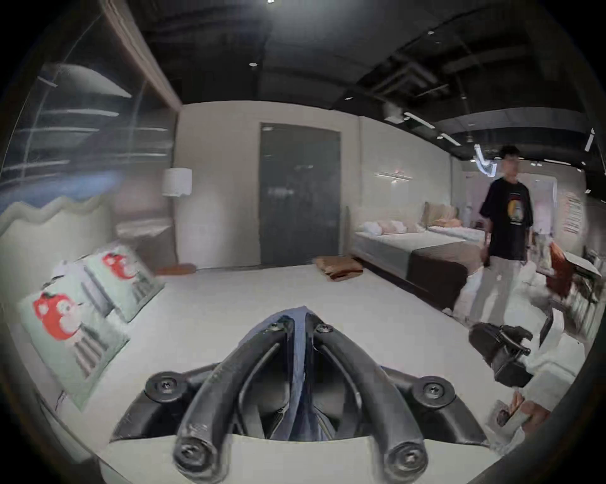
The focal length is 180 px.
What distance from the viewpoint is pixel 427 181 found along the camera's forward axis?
12.144ft

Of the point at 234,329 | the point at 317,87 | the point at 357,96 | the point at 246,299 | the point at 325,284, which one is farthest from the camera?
the point at 357,96

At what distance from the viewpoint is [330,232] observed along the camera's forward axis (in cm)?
321.6

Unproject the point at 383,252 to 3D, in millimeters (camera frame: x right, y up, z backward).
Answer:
(1098, -151, -2318)

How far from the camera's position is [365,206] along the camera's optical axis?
10.362 ft

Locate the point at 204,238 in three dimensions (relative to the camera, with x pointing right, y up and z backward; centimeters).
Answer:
(-154.2, 5.6, -252.5)

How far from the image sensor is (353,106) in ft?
9.271

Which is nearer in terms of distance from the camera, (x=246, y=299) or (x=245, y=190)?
(x=246, y=299)

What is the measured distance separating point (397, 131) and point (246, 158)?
3.297 m

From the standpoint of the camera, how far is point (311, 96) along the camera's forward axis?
7.558 ft

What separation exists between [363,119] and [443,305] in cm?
344.3

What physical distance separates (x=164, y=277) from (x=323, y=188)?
266.1 centimetres

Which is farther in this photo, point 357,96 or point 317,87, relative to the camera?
point 357,96

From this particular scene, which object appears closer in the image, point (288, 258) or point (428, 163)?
point (288, 258)

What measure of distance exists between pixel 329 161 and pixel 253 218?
1626mm

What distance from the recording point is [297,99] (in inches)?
94.21

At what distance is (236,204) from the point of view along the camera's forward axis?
2600 mm

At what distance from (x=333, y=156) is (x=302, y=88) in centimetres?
128.7

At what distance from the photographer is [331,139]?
2834 millimetres

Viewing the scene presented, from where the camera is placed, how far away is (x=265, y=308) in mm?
804

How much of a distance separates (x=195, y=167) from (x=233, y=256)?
1.532 meters

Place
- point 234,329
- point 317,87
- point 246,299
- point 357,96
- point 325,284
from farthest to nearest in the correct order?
point 357,96
point 317,87
point 325,284
point 246,299
point 234,329

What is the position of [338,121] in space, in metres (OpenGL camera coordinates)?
(0.649, 2.225, -2.791)
